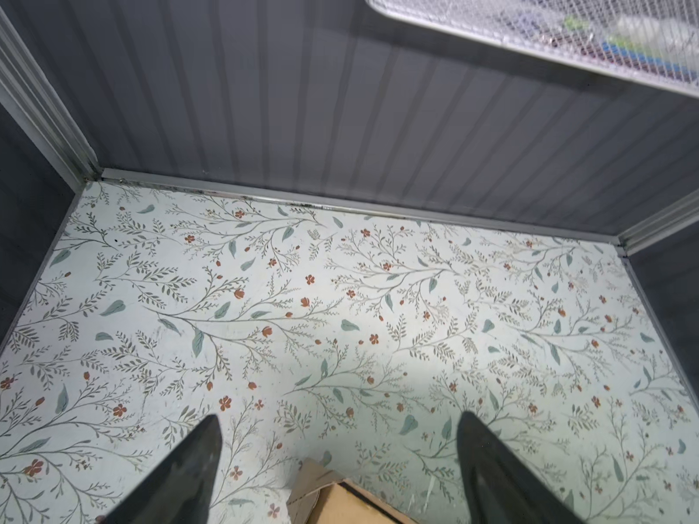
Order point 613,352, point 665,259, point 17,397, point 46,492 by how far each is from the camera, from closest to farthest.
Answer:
point 46,492 < point 17,397 < point 613,352 < point 665,259

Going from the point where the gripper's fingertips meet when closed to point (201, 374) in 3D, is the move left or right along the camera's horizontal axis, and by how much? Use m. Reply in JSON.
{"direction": "left", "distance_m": 0.204}

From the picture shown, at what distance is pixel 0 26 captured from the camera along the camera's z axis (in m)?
0.340

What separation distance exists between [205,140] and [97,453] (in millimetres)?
444

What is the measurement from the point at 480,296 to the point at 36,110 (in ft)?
2.526

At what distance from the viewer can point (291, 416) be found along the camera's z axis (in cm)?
40.6

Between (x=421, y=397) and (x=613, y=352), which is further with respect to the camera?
(x=613, y=352)

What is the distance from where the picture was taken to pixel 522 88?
43.8cm

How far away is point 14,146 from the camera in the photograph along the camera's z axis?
0.399 m

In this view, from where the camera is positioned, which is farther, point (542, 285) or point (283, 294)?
point (542, 285)

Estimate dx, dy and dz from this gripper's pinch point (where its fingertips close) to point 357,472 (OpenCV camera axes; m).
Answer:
(0.014, 0.213, 0.301)

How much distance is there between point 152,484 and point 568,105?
60.9 centimetres

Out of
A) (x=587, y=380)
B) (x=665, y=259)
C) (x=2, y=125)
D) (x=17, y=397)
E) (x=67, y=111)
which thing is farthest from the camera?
(x=665, y=259)

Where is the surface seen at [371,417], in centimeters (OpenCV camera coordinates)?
(3.2, 21.1, 43.0)

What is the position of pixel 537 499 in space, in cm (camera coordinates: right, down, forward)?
(3.9, 4.7, 6.3)

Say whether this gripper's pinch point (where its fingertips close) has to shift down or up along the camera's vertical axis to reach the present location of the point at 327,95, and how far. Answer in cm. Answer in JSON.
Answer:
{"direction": "up", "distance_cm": 28.3}

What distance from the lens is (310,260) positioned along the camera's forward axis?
522 millimetres

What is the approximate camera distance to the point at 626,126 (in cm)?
49.6

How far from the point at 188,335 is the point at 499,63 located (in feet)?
1.848

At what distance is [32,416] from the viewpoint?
1.115 feet

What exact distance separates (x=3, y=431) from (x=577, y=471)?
2.543 ft

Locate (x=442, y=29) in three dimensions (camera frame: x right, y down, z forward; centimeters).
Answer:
(8.4, -19.8, 27.2)

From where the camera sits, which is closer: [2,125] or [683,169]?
[2,125]

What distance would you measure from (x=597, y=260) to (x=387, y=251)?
49.6 centimetres

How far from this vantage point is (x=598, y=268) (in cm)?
67.2

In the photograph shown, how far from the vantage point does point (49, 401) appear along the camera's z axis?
35.0 cm

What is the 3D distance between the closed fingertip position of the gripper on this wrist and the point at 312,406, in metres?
0.357
